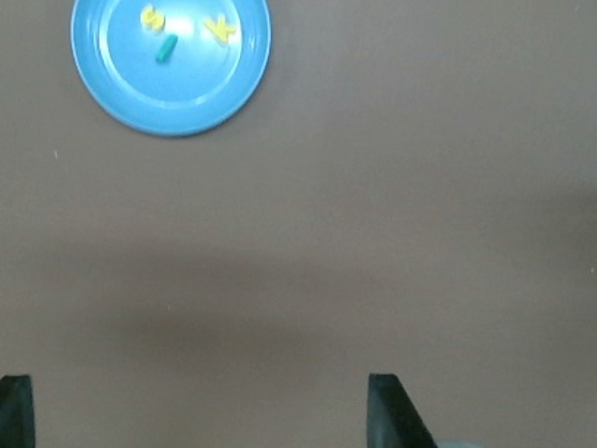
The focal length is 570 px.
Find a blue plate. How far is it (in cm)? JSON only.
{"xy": [170, 18], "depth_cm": 57.4}
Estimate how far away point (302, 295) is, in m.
0.61
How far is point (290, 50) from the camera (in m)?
0.58
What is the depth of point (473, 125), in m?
0.59
